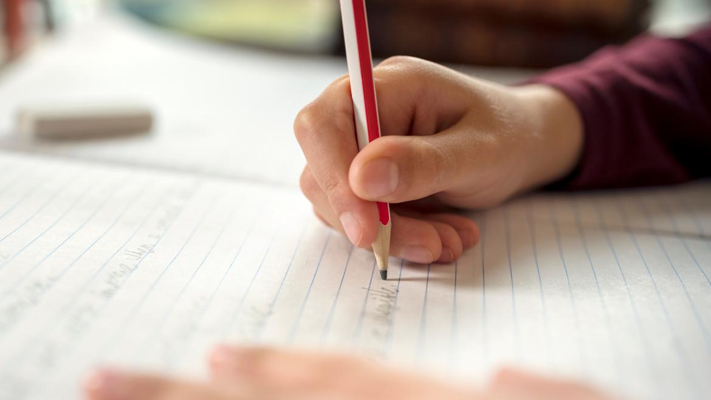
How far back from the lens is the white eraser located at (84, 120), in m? Approximately 0.348 metres.
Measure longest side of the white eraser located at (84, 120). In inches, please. My estimate is 2.0 inches.
